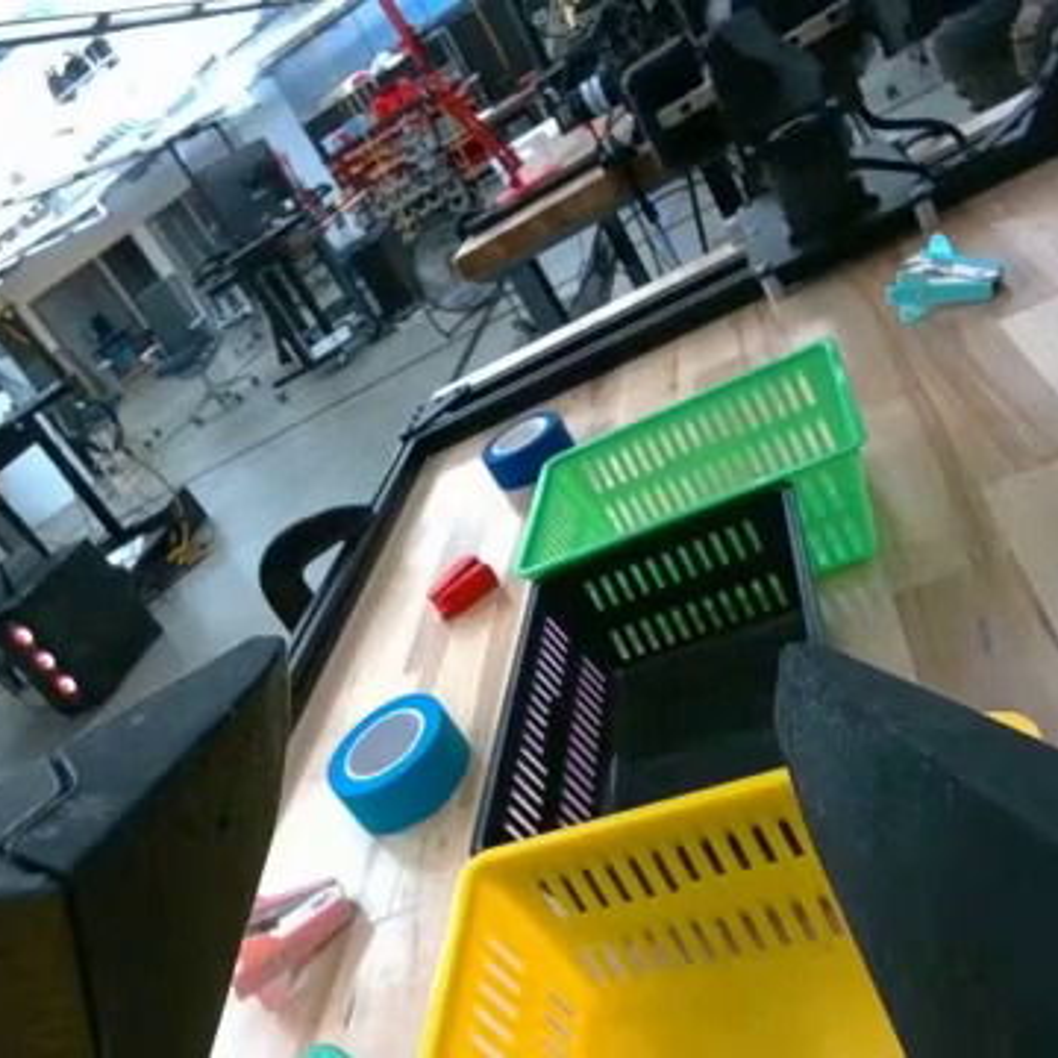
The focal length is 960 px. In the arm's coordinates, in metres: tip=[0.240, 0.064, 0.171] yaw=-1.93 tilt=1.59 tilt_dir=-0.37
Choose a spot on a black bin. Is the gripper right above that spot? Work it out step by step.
Black bin: at (662, 627)
Where the gripper would land: below the image
Gap right in the image ≈ 0.006 m
Gap up in the image ≈ 0.270 m
Image right, in the arm's axes = (cos(yaw), sin(yaw)) = (cos(-1.93), sin(-1.93)) = (-0.352, -0.936)
Image up, in the arm's axes = (-sin(yaw), cos(yaw)) = (0.936, -0.352)
Move = gap right × image right + gap up × image up = 0.006 × (-0.352, -0.936) + 0.270 × (0.936, -0.352) = (0.251, -0.101) m
Goal = tip + move = (0.240, 0.064) + (0.251, -0.101) = (0.491, -0.037) m
Distance to move = √(0.251² + (-0.101)²) = 0.271 m
Lined up (within 0.02 m)? 0.271 ≥ 0.02, so no
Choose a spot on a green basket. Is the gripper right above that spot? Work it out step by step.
Green basket: at (765, 427)
Where the gripper would land: below the image
Gap right in the image ≈ 0.094 m
Gap up in the image ≈ 0.355 m
Image right, in the arm's axes = (cos(yaw), sin(yaw)) = (cos(-1.93), sin(-1.93)) = (-0.352, -0.936)
Image up, in the arm's axes = (-sin(yaw), cos(yaw)) = (0.936, -0.352)
Move = gap right × image right + gap up × image up = 0.094 × (-0.352, -0.936) + 0.355 × (0.936, -0.352) = (0.299, -0.213) m
Goal = tip + move = (0.240, 0.064) + (0.299, -0.213) = (0.539, -0.149) m
Distance to move = √(0.299² + (-0.213)²) = 0.367 m
Lined up (within 0.02 m)? 0.367 ≥ 0.02, so no
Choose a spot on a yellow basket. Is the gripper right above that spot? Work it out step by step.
Yellow basket: at (648, 930)
Where the gripper would land: below the image
Gap right in the image ≈ -0.035 m
Gap up in the image ≈ 0.122 m
Image right, in the arm's axes = (cos(yaw), sin(yaw)) = (cos(-1.93), sin(-1.93)) = (-0.352, -0.936)
Image up, in the arm's axes = (-sin(yaw), cos(yaw)) = (0.936, -0.352)
Move = gap right × image right + gap up × image up = -0.035 × (-0.352, -0.936) + 0.122 × (0.936, -0.352) = (0.127, -0.010) m
Goal = tip + move = (0.240, 0.064) + (0.127, -0.010) = (0.367, 0.054) m
Distance to move = √(0.127² + (-0.010)²) = 0.127 m
Lined up (within 0.02 m)? 0.127 ≥ 0.02, so no
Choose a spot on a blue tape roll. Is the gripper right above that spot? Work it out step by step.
Blue tape roll: at (401, 759)
Where the gripper would land: below the image
Gap right in the image ≈ -0.118 m
Gap up in the image ≈ 0.259 m
Image right, in the arm's axes = (cos(yaw), sin(yaw)) = (cos(-1.93), sin(-1.93)) = (-0.352, -0.936)
Image up, in the arm's axes = (-sin(yaw), cos(yaw)) = (0.936, -0.352)
Move = gap right × image right + gap up × image up = -0.118 × (-0.352, -0.936) + 0.259 × (0.936, -0.352) = (0.284, 0.019) m
Goal = tip + move = (0.240, 0.064) + (0.284, 0.019) = (0.524, 0.083) m
Distance to move = √(0.284² + 0.019²) = 0.285 m
Lined up (within 0.02 m)? 0.285 ≥ 0.02, so no
